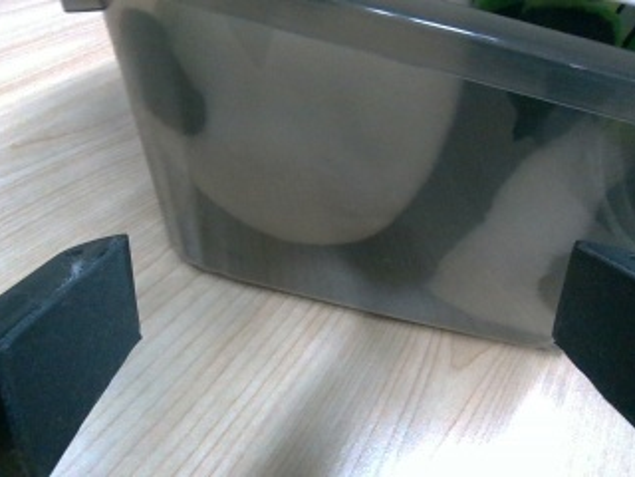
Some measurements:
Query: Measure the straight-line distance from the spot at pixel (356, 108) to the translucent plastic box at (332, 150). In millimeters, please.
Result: 15 millimeters
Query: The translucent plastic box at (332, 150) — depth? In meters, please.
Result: Roughly 0.111 meters from the viewpoint.
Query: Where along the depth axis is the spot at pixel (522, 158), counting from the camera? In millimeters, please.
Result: Somewhere near 116 millimeters.
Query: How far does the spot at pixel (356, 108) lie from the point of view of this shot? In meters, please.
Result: Around 0.099 meters.
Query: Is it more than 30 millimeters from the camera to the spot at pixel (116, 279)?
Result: yes
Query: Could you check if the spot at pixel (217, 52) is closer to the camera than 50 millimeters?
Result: no
